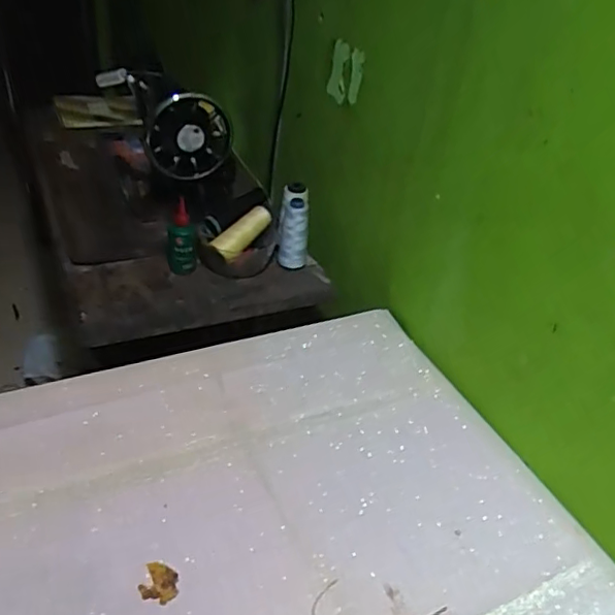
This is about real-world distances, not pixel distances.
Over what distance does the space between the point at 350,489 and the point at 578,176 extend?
38.1 centimetres

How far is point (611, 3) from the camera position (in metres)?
0.480

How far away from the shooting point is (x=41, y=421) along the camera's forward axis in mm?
653

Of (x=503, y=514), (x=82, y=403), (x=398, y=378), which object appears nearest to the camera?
(x=503, y=514)

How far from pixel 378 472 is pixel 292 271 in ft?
1.281

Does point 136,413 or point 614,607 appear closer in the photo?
point 614,607

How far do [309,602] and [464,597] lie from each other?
0.142 metres

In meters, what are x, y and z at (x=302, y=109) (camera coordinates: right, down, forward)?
(-0.008, -0.331, 0.997)

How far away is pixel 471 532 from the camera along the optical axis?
59.5 cm

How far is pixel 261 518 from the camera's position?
1.962 feet

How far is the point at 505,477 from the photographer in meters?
0.660

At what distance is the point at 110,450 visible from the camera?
64.4 cm

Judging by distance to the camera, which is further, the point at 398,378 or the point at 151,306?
the point at 151,306

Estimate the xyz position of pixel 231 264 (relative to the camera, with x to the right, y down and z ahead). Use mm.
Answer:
(-115, -65, 900)

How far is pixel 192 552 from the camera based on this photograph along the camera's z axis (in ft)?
1.833

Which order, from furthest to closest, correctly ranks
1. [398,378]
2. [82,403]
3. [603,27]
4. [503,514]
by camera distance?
[398,378]
[82,403]
[503,514]
[603,27]

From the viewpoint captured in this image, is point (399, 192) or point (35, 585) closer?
point (35, 585)

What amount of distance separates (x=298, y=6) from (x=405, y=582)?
691mm

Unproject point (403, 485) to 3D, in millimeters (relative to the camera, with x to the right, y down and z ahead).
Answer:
(103, 190, 634)

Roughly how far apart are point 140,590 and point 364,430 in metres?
0.286

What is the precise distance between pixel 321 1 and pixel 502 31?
11.14 inches

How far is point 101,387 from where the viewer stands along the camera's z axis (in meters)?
0.705

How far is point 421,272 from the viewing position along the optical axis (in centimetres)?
77.7
